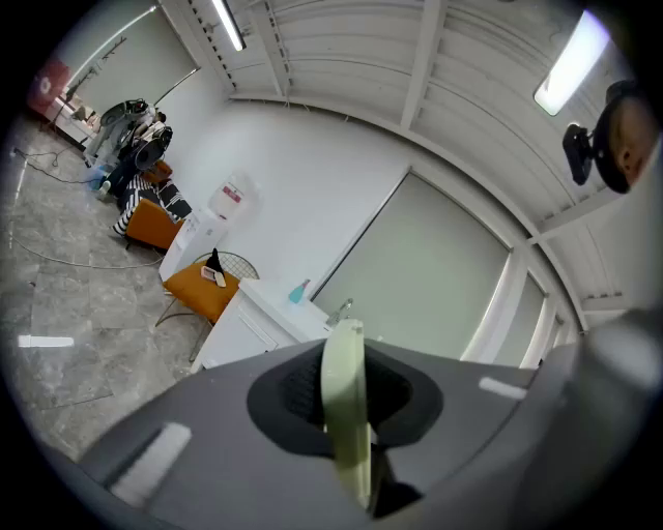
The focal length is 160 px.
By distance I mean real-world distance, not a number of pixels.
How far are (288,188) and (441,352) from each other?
210.0 centimetres

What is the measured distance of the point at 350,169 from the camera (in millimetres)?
1385

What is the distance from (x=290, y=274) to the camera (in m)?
1.217

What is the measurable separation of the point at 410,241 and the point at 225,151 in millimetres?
2670

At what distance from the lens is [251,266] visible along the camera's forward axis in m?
1.247

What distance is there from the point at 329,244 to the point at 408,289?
0.782 m

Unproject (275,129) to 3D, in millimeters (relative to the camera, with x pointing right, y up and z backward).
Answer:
(-795, 1802, -1646)

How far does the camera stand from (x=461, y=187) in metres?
1.240

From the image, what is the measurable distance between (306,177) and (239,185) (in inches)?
24.98

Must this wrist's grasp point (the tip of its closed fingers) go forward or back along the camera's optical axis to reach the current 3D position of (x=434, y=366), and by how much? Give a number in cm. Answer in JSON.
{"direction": "back", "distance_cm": 4.8}

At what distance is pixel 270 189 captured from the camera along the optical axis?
1.411 m

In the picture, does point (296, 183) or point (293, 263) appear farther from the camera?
point (296, 183)

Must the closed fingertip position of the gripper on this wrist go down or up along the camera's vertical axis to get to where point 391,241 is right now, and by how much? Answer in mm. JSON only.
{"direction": "up", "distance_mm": 252}

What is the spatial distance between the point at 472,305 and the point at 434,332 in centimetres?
49.3

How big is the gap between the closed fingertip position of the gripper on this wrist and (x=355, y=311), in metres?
1.231

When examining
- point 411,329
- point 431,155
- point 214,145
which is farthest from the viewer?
point 214,145

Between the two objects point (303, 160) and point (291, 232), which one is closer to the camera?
point (291, 232)

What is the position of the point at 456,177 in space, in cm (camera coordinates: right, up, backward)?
(128.3, 90.5, -126.9)

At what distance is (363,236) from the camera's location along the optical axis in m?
1.405

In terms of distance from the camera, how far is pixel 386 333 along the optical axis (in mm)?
1218

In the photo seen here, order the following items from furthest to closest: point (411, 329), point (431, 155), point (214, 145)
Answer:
point (214, 145)
point (431, 155)
point (411, 329)

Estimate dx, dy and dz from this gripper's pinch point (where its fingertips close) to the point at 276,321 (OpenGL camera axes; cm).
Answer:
(-27.3, -21.2, -55.4)

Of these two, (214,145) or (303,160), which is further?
(214,145)

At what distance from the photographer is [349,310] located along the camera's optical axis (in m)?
1.283

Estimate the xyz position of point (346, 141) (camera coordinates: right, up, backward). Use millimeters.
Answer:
(138, 1367, -1480)

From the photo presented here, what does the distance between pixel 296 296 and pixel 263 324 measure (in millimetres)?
383

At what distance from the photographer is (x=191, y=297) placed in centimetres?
68.1
